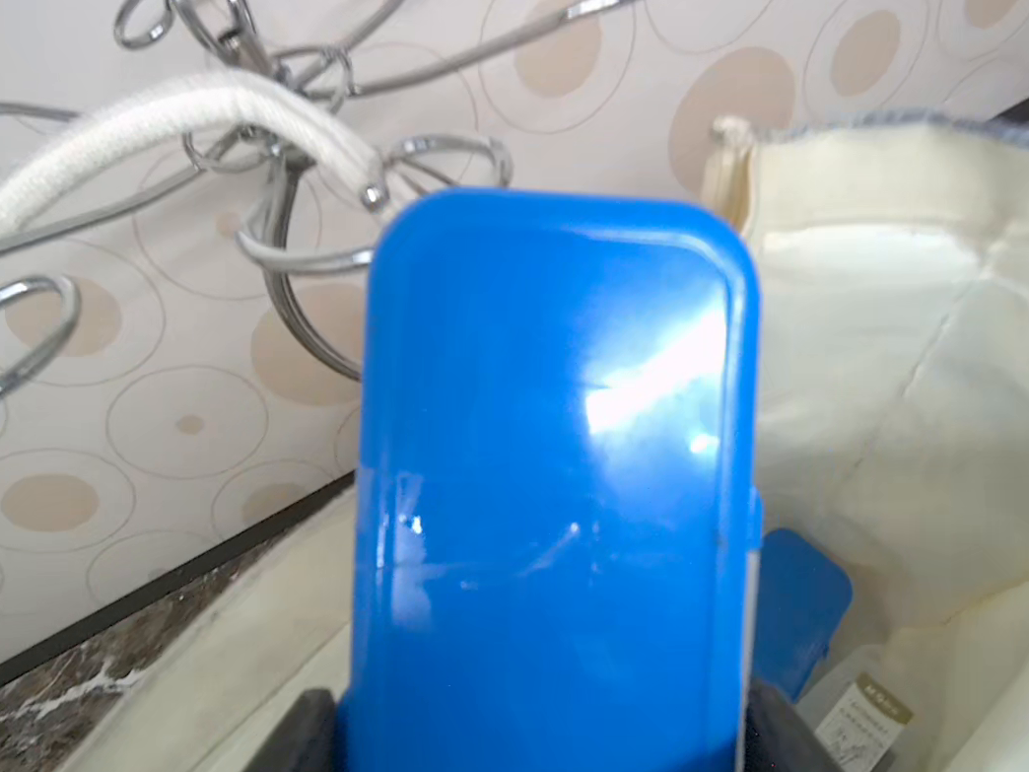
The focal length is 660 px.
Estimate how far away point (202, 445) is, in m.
0.488
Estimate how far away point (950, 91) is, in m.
0.553
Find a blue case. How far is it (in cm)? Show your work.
Pixel: (557, 503)
Edge pixels: (356, 561), (745, 585)
Apparent size = √((745 - 356)² + (585 - 561)²) = 390 px
Real size ≈ 4.5 cm
Distance = focal length · real size / apparent size = 660 · 4.5 / 390 = 7.6 cm
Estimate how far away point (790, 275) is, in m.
0.181
